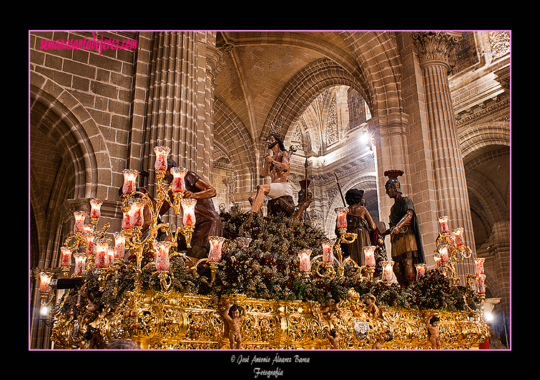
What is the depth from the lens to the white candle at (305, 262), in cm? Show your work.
Edges: (304, 249), (304, 272)
Real span parallel to the image plane ≈ 21.3 cm
Span in the image = 272 − 249 = 23 px
Focal length ≈ 480 px
Depth = focal length × real span ÷ span in the image = 480 × 21.3 ÷ 23 = 444.5 cm
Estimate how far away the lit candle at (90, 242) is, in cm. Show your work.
Edges: (89, 232), (90, 254)
Real span parallel to the image plane ≈ 21.4 cm
Span in the image = √((90 − 89)² + (254 − 232)²) = 22 px
Depth = focal length × real span ÷ span in the image = 480 × 21.4 ÷ 22 = 466.9 cm
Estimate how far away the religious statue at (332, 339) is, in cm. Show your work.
Edges: (327, 327), (336, 349)
Real span parallel to the image plane ≈ 21.4 cm
Span in the image = √((336 − 327)² + (349 − 327)²) = 24 px
Depth = focal length × real span ÷ span in the image = 480 × 21.4 ÷ 24 = 428.0 cm
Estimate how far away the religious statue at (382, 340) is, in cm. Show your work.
Edges: (371, 348), (390, 332)
Real span parallel to the image plane ≈ 23.6 cm
Span in the image = √((390 − 371)² + (348 − 332)²) = 25 px
Depth = focal length × real span ÷ span in the image = 480 × 23.6 ÷ 25 = 453.1 cm
